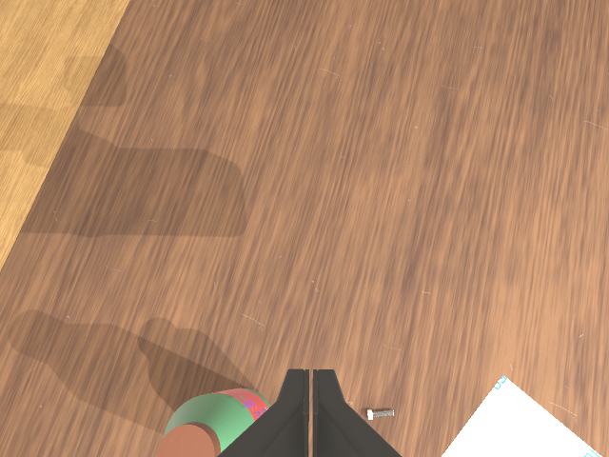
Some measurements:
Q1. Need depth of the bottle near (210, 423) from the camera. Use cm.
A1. 25.4 cm

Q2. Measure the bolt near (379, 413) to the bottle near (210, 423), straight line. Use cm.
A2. 15.5 cm

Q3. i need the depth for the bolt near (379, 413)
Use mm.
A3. 356 mm

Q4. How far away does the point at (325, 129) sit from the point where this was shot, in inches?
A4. 17.3 in

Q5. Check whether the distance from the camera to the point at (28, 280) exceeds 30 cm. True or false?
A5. True

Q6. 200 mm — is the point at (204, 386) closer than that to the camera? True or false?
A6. False

